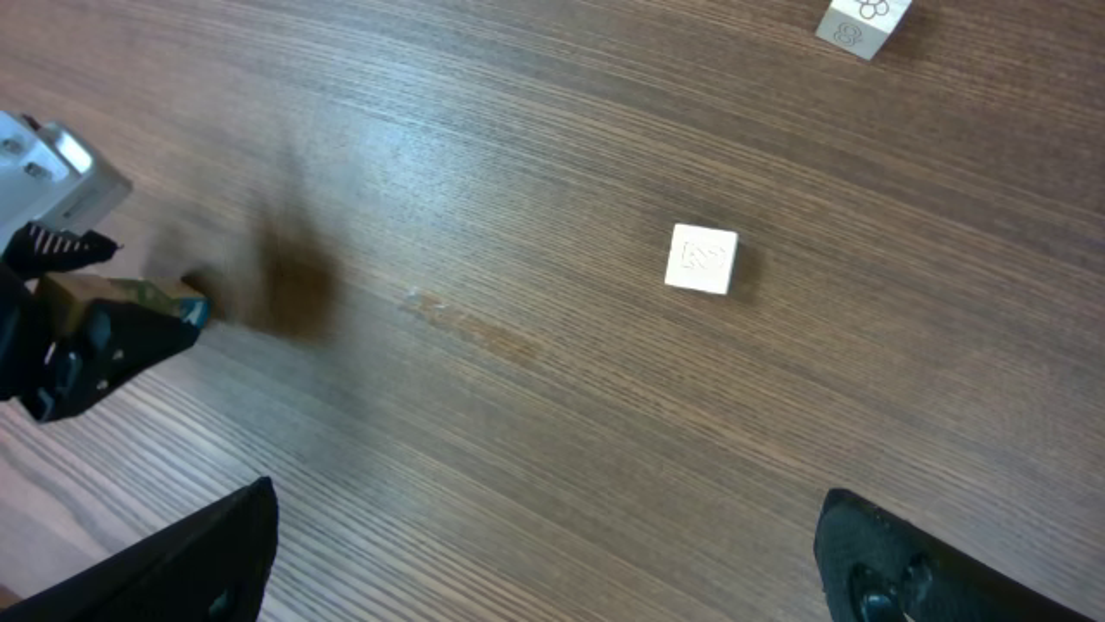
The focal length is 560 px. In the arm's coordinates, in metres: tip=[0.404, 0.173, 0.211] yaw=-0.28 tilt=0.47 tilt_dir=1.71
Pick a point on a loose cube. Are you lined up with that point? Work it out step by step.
Loose cube: pixel (701, 256)
Spot straight below the gripper: (630, 371)
Error right in the image ≈ 0.036 m
Error up in the image ≈ 0.060 m
Image right, in the arm's axes = (cos(yaw), sin(yaw)) = (cos(-0.28), sin(-0.28)) = (0.961, -0.276)
Image up, in the arm's axes = (-sin(yaw), cos(yaw)) = (0.276, 0.961)
Move = error right × image right + error up × image up = 0.036 × (0.961, -0.276) + 0.060 × (0.276, 0.961) = (0.051, 0.048) m
Goal = tip + move = (0.404, 0.173) + (0.051, 0.048) = (0.455, 0.221) m
Distance to move = √(0.051² + 0.048²) = 0.070 m
Lined up (within 0.02 m)? 0.070 ≥ 0.02, so no
